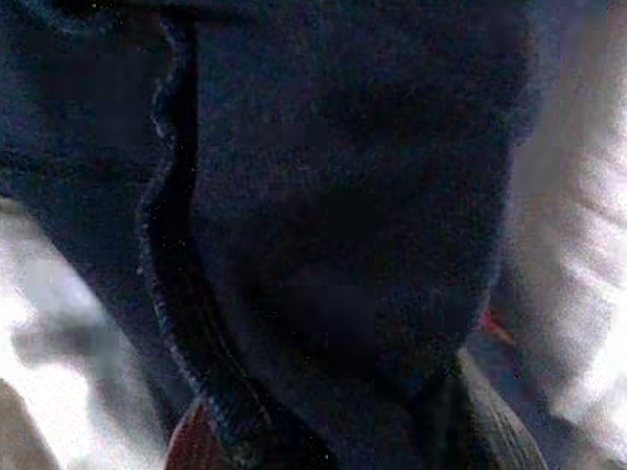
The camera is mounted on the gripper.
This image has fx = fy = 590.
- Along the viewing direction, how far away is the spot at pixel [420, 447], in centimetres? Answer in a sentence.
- In camera coordinates, the spot at pixel [420, 447] has a depth of 6.0cm.
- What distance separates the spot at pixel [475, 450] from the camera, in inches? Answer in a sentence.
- In this image, the depth of the spot at pixel [475, 450] is roughly 2.4in.
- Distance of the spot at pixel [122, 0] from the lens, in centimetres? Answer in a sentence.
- The camera sees the spot at pixel [122, 0] at a depth of 6.3cm.
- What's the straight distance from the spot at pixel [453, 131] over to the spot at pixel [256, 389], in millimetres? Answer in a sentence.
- distance from the spot at pixel [453, 131] to the spot at pixel [256, 389] is roughly 33mm
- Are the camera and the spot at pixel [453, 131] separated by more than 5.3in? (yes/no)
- No
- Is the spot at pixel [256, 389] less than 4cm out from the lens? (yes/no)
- No
